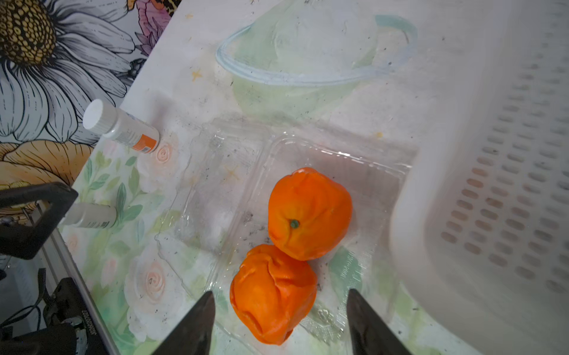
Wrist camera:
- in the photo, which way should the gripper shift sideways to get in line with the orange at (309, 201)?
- right
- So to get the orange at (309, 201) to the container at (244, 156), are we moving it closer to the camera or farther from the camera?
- farther
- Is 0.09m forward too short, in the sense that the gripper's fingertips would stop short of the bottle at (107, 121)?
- yes
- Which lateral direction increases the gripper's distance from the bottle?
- right
